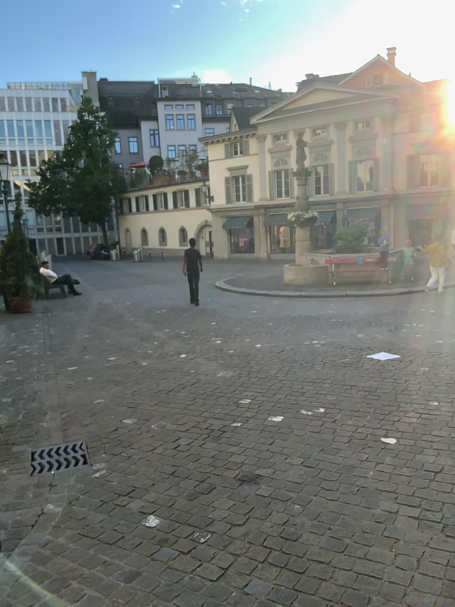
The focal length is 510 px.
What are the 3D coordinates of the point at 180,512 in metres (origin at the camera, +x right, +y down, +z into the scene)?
(-0.24, 1.09, 2.58)

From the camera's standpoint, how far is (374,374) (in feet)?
16.0

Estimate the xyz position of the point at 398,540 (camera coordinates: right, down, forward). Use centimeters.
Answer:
(76, 108, 226)

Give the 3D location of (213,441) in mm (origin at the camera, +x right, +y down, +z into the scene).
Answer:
(-91, 995, 3506)

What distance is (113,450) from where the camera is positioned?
11.3 ft

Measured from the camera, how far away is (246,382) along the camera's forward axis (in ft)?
16.2

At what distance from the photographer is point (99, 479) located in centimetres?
303

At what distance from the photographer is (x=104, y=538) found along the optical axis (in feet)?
7.79

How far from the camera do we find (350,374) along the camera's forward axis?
16.2 feet

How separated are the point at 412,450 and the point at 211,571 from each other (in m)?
1.66

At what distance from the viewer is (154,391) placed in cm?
475

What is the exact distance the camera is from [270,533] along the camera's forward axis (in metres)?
2.35

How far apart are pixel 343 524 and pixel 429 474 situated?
2.50 feet

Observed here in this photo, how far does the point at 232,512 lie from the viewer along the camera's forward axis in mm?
2549

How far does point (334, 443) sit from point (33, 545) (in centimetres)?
191

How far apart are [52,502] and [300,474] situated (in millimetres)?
1390
